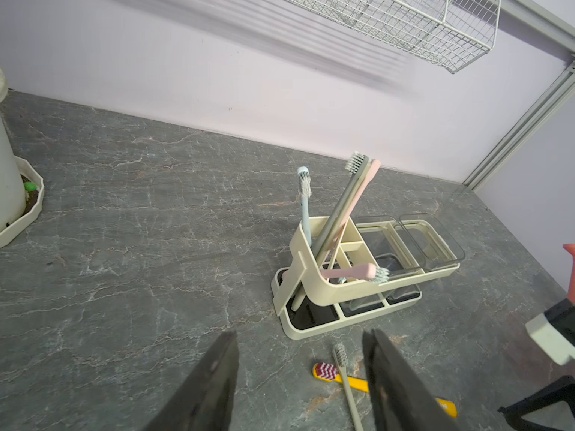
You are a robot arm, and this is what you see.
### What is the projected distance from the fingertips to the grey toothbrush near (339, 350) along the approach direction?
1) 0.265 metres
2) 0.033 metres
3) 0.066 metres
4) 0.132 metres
4

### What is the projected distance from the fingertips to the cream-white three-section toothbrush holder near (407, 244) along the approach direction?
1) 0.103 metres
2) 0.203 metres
2

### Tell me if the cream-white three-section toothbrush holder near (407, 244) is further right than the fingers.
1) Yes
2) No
1

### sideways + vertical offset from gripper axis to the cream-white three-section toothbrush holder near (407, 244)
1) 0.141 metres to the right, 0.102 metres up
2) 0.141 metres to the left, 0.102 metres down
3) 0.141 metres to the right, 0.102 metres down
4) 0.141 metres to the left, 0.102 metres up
3

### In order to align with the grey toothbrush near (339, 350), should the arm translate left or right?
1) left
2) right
2

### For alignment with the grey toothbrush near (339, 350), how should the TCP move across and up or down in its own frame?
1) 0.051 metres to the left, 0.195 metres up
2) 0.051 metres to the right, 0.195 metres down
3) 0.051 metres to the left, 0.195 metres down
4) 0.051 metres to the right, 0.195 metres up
2

